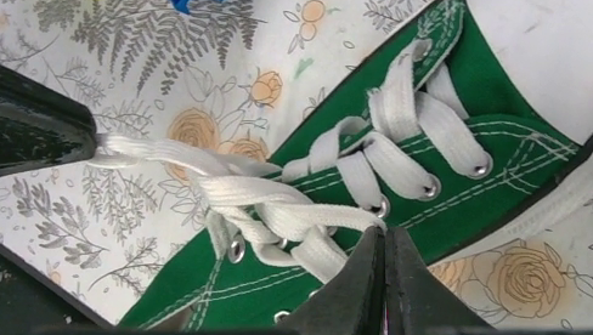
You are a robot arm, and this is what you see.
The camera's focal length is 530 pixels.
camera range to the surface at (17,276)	38cm.
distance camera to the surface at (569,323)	17cm.
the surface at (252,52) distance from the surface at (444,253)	15cm.
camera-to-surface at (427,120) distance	15cm.
